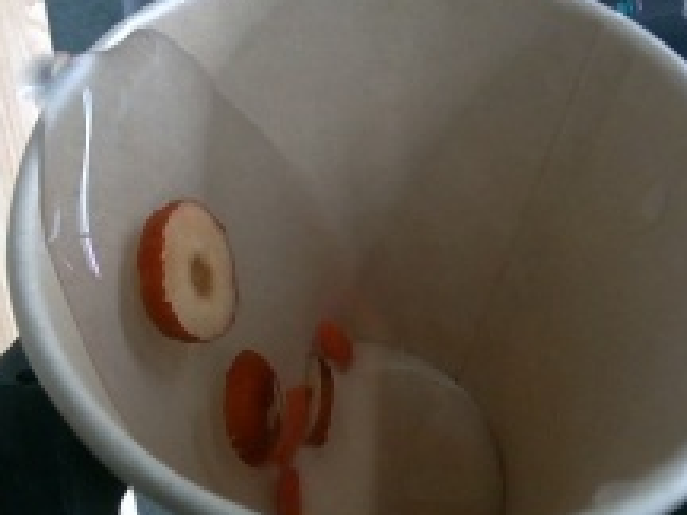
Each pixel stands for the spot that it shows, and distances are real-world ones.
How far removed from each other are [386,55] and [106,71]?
43 millimetres

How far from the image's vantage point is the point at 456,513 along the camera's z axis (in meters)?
0.13

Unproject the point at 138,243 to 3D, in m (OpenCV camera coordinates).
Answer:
(-0.028, -0.002, 0.093)

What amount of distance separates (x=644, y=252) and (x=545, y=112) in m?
0.02

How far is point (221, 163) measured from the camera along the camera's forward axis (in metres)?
0.11

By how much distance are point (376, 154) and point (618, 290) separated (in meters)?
0.05

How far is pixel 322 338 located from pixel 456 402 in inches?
1.29

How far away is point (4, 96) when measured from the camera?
42.4 cm

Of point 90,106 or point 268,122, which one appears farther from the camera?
point 268,122

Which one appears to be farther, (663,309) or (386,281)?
(386,281)

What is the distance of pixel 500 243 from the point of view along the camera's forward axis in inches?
4.88

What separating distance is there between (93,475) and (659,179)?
0.07 metres

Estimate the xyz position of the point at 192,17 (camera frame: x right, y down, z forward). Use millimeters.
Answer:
(-20, -31, 88)

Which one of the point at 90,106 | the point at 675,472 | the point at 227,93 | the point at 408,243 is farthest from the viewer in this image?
the point at 408,243

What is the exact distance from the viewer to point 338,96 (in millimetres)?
111

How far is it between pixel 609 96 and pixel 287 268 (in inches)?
2.68

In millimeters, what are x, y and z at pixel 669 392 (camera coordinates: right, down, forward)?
(35, 14, 76)

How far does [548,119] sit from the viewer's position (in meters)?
0.10

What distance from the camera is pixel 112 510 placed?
80 mm

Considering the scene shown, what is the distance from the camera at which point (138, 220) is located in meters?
0.09

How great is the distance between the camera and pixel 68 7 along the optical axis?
4.616 feet

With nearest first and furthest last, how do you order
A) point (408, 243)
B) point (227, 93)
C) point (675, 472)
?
point (675, 472) → point (227, 93) → point (408, 243)

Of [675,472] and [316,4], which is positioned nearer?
[675,472]
